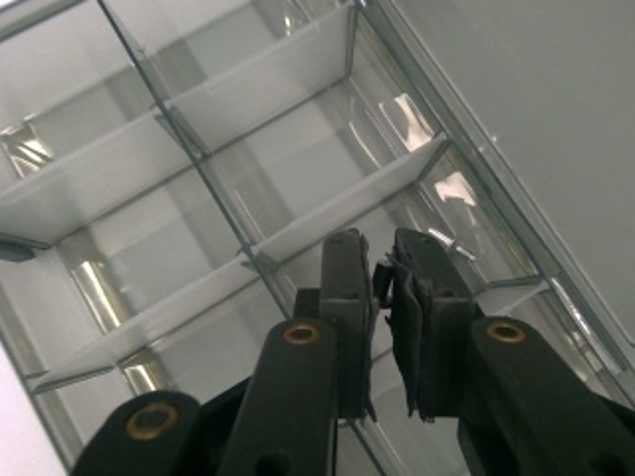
For this image, is the camera closer to the spot at [82, 135] or not, when compared with the spot at [167, 306]? Answer yes or no.
Answer: no
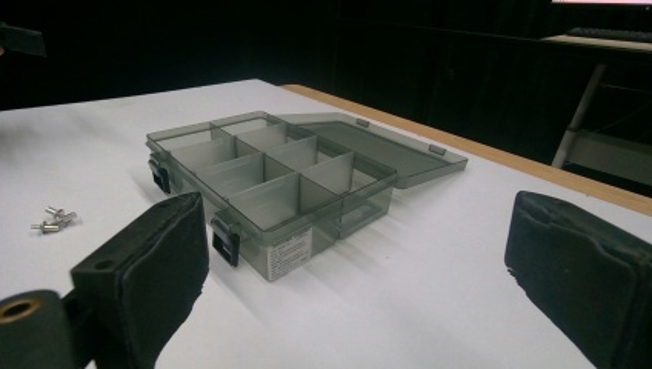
For this image, is the camera closer to the spot at [337, 285] or not, when compared with the spot at [120, 242]? Answer yes or no.
Answer: no
